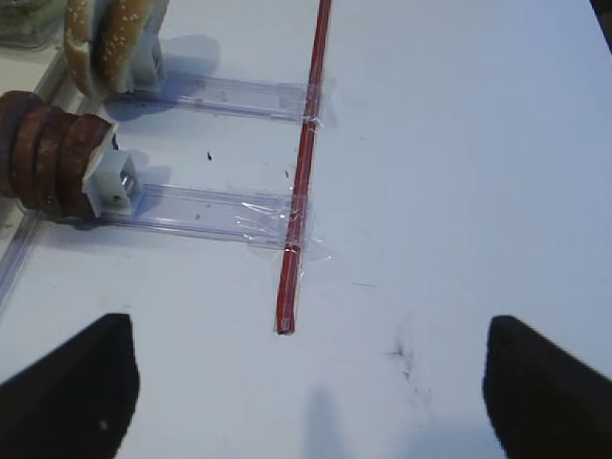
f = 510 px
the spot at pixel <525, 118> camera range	41.1 cm
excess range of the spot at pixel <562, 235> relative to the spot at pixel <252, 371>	6.4 cm
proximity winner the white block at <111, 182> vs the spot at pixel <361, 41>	the white block at <111, 182>
